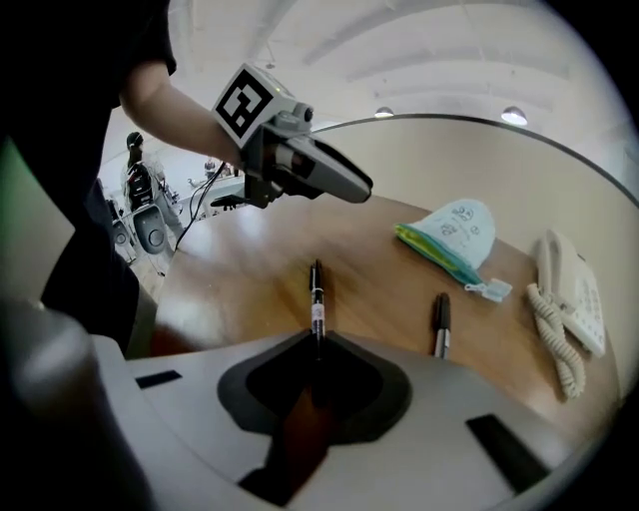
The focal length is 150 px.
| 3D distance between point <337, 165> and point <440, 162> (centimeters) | 36.4 |
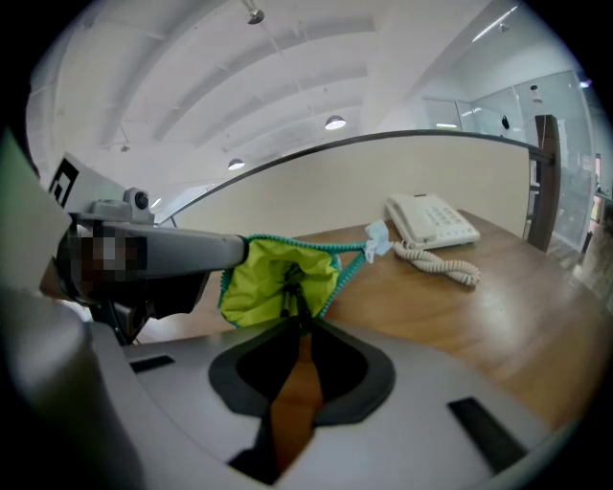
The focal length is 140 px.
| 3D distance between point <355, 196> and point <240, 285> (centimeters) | 42.1 |
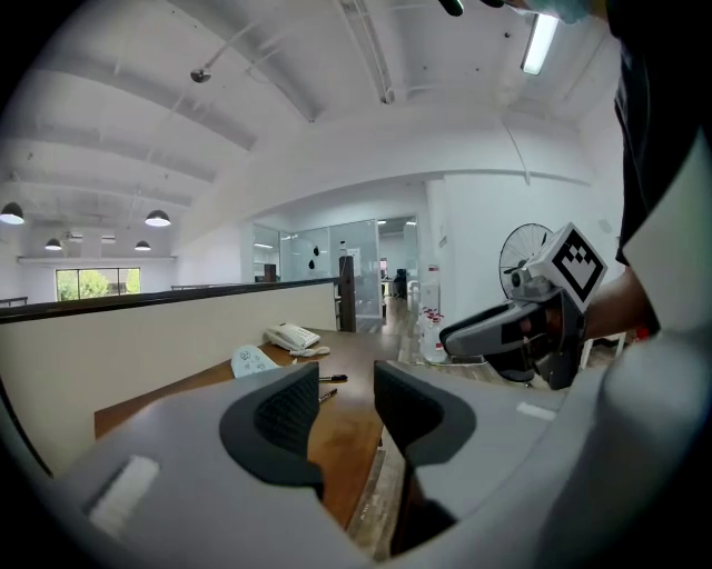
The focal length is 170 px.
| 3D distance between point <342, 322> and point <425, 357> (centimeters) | 115.5 |
